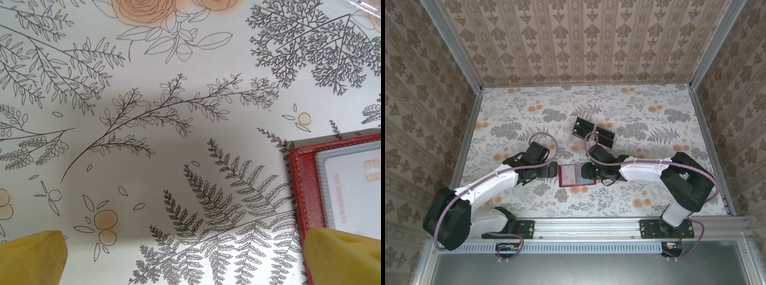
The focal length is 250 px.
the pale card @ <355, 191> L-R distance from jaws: Right: 9.6 cm.
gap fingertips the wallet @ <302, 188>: 8.1 cm.
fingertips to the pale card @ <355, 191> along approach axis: 4.3 cm.
